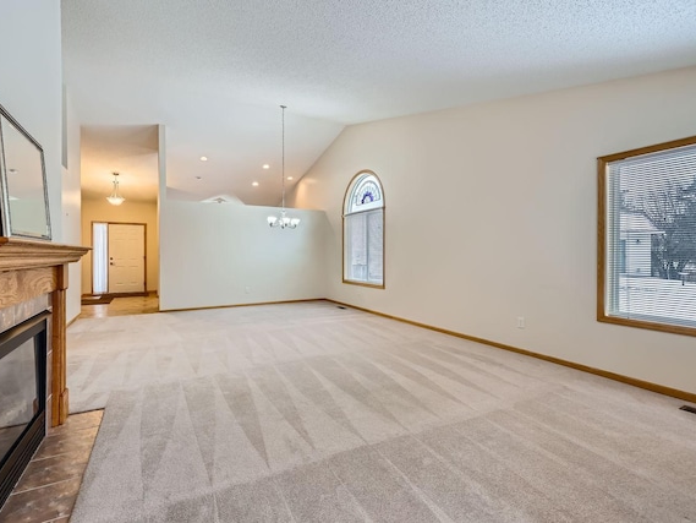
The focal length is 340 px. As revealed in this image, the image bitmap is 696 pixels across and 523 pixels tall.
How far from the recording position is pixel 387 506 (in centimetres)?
168

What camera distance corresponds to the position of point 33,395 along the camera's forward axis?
2101mm

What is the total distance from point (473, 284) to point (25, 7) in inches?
202

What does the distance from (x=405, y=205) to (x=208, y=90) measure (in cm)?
362

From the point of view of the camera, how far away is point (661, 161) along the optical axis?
329 centimetres

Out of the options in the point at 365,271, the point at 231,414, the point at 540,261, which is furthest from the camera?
the point at 365,271

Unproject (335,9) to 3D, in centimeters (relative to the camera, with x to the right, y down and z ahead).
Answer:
(-11, -217, 295)

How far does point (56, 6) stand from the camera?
2.77 metres

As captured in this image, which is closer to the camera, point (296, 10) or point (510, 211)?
point (296, 10)

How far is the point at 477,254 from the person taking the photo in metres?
4.84

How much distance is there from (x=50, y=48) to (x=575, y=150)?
5.02 m

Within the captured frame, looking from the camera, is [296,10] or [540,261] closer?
[296,10]

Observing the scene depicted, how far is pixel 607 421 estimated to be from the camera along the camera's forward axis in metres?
2.61

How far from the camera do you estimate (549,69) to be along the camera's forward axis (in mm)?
3465

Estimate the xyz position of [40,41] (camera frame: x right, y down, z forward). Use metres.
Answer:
(-2.29, -1.64, 2.46)

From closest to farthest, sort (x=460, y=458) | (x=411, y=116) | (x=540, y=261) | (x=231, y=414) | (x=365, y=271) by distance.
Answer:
1. (x=460, y=458)
2. (x=231, y=414)
3. (x=540, y=261)
4. (x=411, y=116)
5. (x=365, y=271)

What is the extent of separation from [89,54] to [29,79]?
2.36m

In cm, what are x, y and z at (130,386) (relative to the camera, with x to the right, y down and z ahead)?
(-199, 114, 305)

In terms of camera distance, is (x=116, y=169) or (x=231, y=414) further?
(x=116, y=169)

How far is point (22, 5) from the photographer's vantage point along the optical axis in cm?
213

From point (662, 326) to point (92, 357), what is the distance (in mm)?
5848

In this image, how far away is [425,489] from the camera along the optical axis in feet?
5.95

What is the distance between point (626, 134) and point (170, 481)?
4.67m
